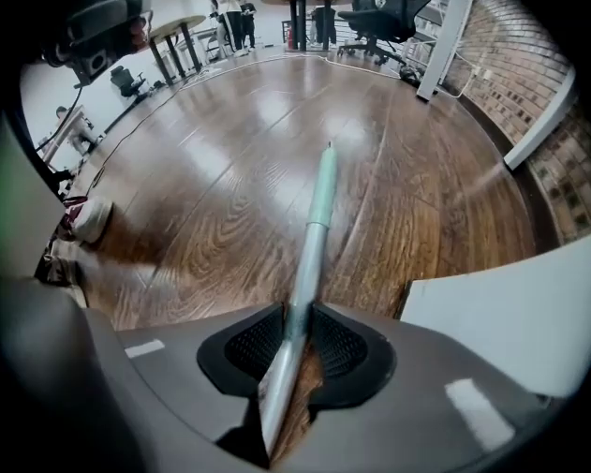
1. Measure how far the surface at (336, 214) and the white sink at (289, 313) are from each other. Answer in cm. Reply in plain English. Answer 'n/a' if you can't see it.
n/a
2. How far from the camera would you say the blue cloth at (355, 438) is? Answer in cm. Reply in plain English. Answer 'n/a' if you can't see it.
n/a
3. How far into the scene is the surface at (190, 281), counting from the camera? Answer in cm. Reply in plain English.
Roughly 11.6 cm from the viewpoint.
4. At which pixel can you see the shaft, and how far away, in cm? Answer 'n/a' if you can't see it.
(315, 232), 12.4 cm
